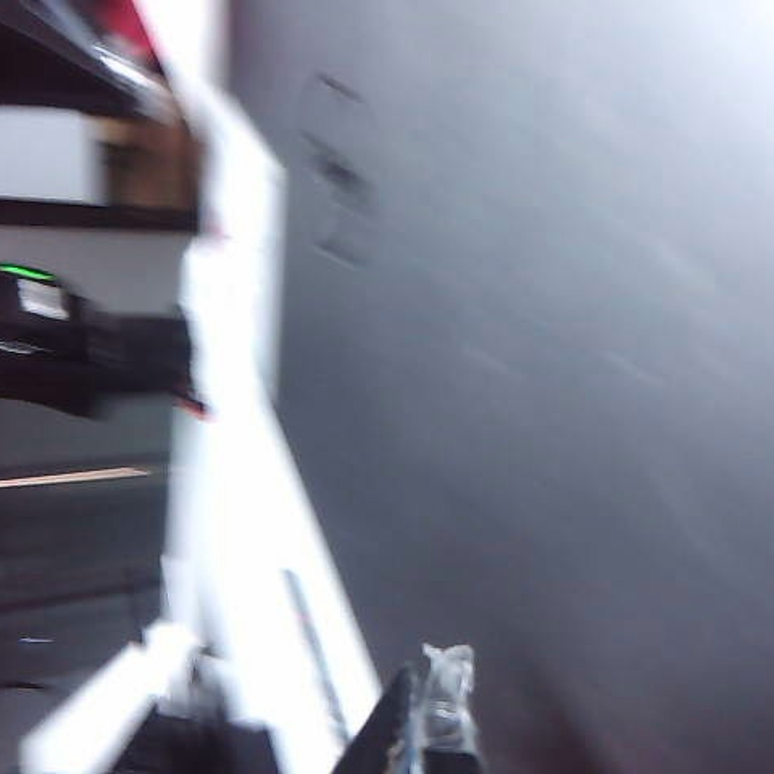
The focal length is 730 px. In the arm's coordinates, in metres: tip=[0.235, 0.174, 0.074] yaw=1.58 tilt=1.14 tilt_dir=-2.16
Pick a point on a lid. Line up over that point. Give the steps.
Lid: pixel (644, 403)
Going straight down, the gripper lands at: (696, 617)
Gap right in the image ≈ -0.012 m
Gap up in the image ≈ 0.034 m
Image right, in the arm's axes = (cos(yaw), sin(yaw)) = (cos(1.58), sin(1.58)) = (-0.009, 1.000)
Image up, in the arm's axes = (-sin(yaw), cos(yaw)) = (-1.000, -0.009)
Move = gap right × image right + gap up × image up = -0.012 × (-0.009, 1.000) + 0.034 × (-1.000, -0.009) = (-0.034, -0.012) m
Target = tip + move = (0.235, 0.174) + (-0.034, -0.012) = (0.201, 0.162) m
Distance to move = √((-0.034)² + (-0.012)²) = 0.036 m
Lined up before moving (within 0.02 m)? 0.036 ≥ 0.02, so no
